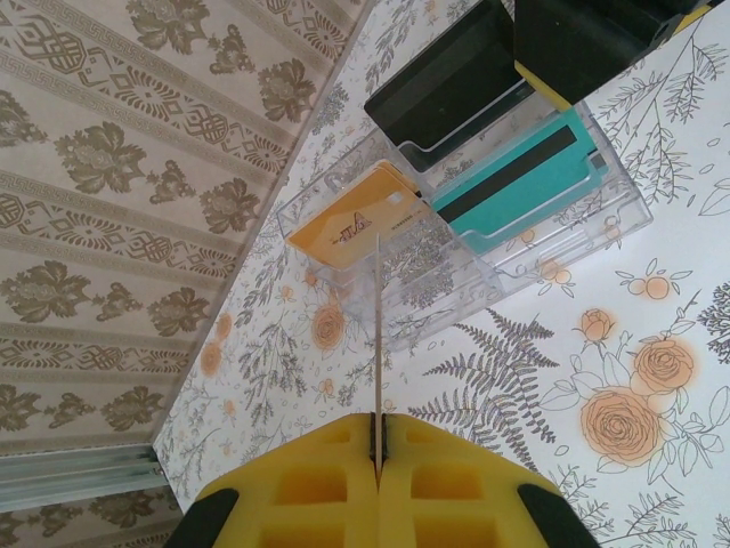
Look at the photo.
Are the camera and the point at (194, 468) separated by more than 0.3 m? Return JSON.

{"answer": true}

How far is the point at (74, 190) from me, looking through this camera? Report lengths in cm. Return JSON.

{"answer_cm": 39.9}

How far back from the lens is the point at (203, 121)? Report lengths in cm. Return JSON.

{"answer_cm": 44.1}

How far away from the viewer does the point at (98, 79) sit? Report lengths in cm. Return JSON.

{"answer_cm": 37.2}

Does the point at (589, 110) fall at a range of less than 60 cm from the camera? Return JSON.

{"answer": true}

